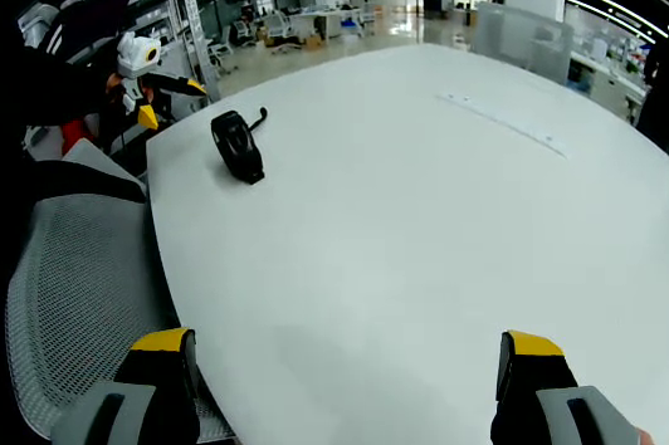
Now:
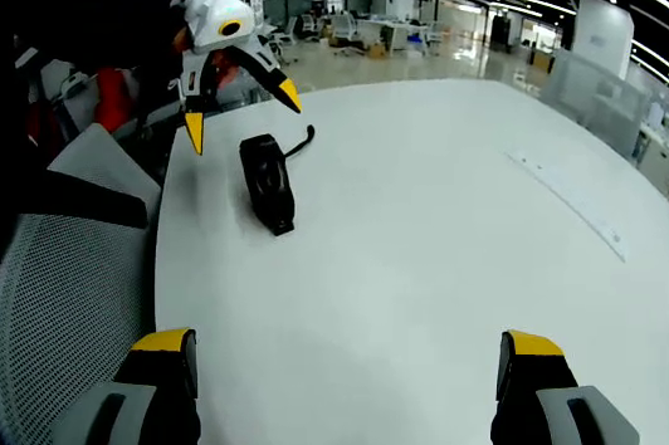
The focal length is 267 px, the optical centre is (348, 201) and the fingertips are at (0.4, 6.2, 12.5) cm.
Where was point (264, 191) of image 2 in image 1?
[236, 150]
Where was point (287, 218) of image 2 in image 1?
[258, 170]
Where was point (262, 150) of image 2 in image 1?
[229, 121]
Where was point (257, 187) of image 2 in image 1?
[229, 148]
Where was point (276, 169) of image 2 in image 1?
[243, 131]
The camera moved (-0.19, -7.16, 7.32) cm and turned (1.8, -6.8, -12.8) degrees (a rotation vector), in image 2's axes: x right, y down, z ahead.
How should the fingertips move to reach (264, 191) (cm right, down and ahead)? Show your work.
Same point in image 1: (236, 150)
Lens distortion: too large to triangulate
Depth by eye: about 27.4 cm
Right of the camera: about -9.0 cm
Down from the camera: about -1.0 cm
Offset = (right, down, depth) - fingertips = (-9.0, -1.0, 27.4) - (0.4, 6.2, 12.5) = (-9.4, -7.2, 14.9) cm
Between the fingers? no
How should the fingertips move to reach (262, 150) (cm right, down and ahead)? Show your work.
Same point in image 1: (229, 121)
Lens distortion: too large to triangulate
Depth by eye: about 28.0 cm
Right of the camera: about -9.6 cm
Down from the camera: about -5.6 cm
Offset = (right, down, depth) - fingertips = (-9.6, -5.6, 28.0) - (0.4, 6.2, 12.5) = (-10.0, -11.8, 15.5) cm
Between the fingers? no
